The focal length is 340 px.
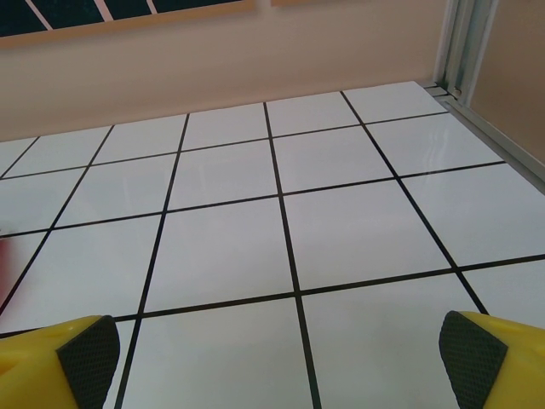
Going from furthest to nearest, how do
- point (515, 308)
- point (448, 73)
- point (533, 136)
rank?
1. point (448, 73)
2. point (533, 136)
3. point (515, 308)

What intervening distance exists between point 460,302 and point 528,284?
0.043 metres

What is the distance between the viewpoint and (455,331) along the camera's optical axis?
0.087 m

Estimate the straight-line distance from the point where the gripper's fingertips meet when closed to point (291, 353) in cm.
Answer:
9.9

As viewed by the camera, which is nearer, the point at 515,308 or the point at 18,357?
the point at 18,357

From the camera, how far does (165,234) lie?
0.869ft

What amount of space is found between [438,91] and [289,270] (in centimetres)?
35.2

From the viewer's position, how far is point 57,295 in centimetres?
23.0

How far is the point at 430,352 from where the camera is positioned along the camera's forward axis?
0.173 metres

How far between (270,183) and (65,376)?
0.240m

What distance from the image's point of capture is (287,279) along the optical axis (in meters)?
0.219

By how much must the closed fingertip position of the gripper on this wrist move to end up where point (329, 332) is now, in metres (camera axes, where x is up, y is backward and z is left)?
(-0.035, -0.094, -0.030)

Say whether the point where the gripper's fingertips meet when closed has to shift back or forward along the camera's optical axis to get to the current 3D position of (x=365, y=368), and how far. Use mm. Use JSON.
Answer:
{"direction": "forward", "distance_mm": 77}

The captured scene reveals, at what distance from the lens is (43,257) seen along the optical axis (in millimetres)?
261

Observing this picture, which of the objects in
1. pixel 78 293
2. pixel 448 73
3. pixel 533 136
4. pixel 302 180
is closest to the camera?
pixel 78 293

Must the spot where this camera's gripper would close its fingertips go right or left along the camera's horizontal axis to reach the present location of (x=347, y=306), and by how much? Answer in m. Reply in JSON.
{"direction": "right", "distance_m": 0.042}

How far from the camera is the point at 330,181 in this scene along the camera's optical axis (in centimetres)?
29.4

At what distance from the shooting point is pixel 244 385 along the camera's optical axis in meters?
0.171

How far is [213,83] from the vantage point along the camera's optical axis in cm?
45.3

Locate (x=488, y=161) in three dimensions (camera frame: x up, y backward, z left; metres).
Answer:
(0.040, -0.289, -0.188)

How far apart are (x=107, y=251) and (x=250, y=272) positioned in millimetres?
117

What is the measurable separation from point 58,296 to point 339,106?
34.1cm

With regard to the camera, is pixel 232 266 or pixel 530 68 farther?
pixel 530 68

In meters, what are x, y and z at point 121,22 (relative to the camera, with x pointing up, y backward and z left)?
(0.223, -0.401, 0.182)

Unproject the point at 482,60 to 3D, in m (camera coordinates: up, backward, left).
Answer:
(0.187, -0.423, -0.267)

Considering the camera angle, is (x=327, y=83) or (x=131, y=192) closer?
(x=131, y=192)

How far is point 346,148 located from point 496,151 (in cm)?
13.4
